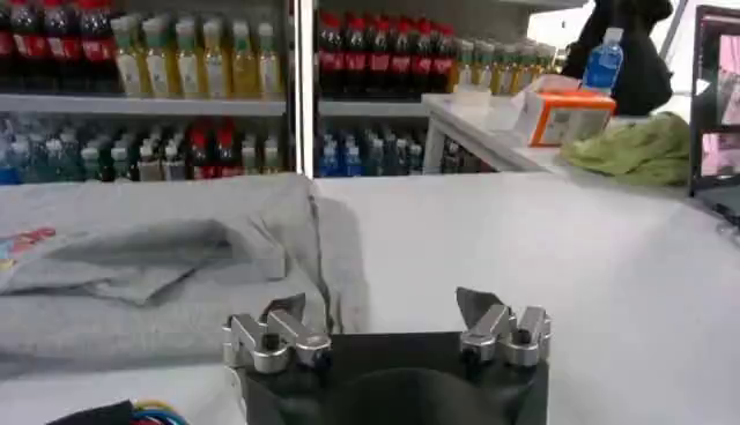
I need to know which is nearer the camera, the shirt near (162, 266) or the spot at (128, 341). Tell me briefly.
Looks like the spot at (128, 341).
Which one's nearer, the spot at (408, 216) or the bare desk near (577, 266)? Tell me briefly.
The nearer one is the bare desk near (577, 266).
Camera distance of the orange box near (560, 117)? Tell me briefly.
Somewhere near 680 mm.
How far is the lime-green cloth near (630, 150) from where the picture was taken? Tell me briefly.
About 573 mm from the camera.
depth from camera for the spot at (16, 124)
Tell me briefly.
It's 1194 mm away.
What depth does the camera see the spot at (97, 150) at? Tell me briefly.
1097 mm, roughly.
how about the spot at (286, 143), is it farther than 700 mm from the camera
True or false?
True.
